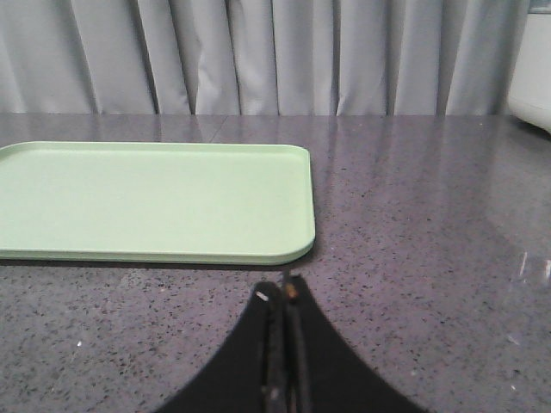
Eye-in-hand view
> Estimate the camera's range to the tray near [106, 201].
about 394 millimetres
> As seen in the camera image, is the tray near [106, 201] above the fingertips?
yes
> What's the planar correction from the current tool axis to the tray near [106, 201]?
left by 159 millimetres / down by 72 millimetres
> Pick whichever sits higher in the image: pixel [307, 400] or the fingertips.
the fingertips
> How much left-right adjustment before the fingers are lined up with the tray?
left by 159 millimetres
